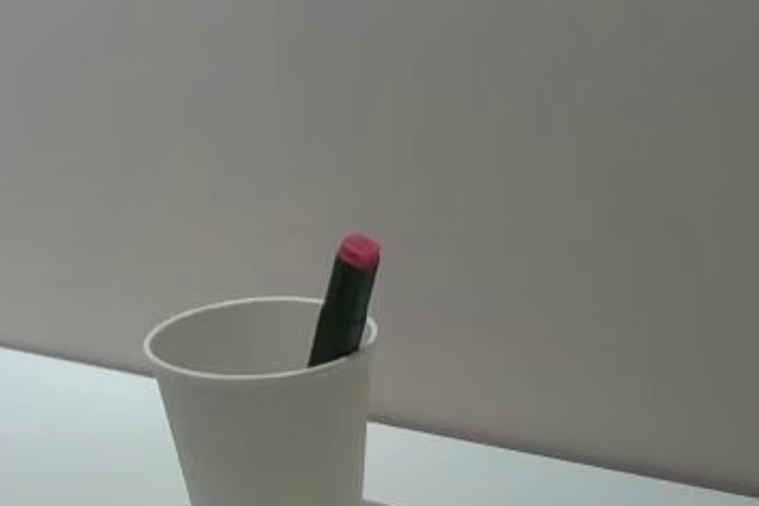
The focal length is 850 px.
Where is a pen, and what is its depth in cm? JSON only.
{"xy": [341, 322], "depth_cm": 29.8}
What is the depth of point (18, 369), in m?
0.576
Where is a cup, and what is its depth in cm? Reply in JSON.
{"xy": [269, 429], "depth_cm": 29.6}
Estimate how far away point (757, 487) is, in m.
0.440
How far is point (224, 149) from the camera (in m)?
0.480
